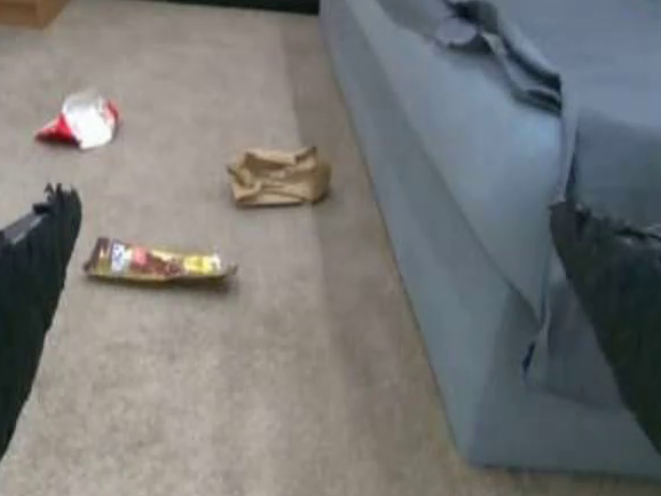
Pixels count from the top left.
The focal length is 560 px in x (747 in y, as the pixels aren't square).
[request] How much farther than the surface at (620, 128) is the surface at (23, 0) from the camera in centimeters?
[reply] 97 cm farther.
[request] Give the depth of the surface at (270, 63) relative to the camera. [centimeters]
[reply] About 145 cm.
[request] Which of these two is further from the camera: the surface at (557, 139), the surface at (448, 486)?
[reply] Looks like the surface at (448, 486).
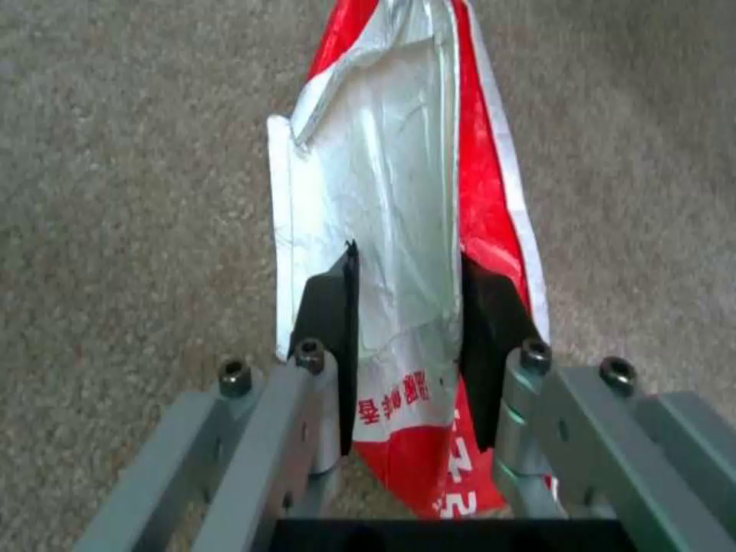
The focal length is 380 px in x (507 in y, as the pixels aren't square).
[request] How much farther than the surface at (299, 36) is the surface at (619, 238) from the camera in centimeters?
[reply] 3 cm farther.
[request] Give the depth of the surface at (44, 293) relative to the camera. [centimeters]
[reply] About 11 cm.
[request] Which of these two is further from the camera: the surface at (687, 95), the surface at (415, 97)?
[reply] Looks like the surface at (687, 95).
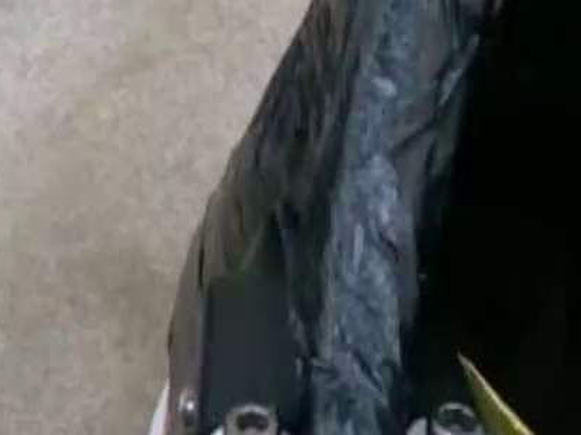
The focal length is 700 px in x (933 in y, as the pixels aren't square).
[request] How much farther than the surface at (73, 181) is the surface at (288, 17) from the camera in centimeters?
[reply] 12 cm farther.
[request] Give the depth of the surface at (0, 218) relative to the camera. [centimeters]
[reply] About 46 cm.
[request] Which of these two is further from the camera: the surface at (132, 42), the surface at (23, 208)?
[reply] Looks like the surface at (132, 42).
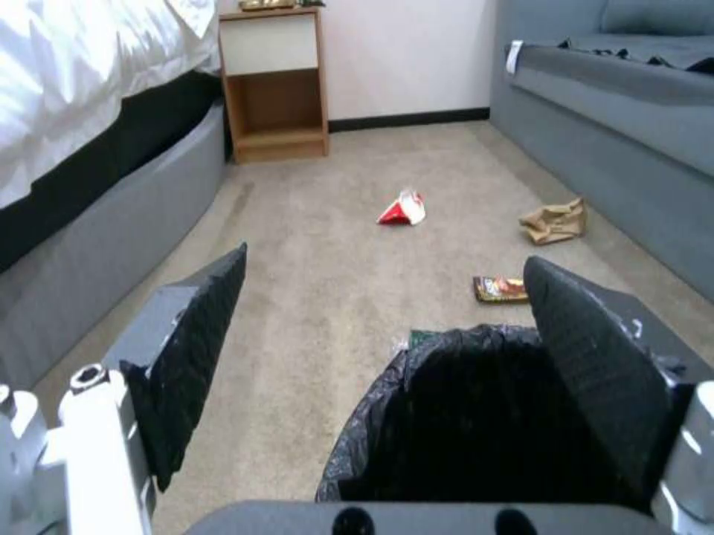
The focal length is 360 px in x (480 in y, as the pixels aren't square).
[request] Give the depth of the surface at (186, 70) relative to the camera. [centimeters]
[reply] About 113 cm.
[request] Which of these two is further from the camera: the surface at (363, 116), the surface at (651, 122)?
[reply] Looks like the surface at (363, 116).
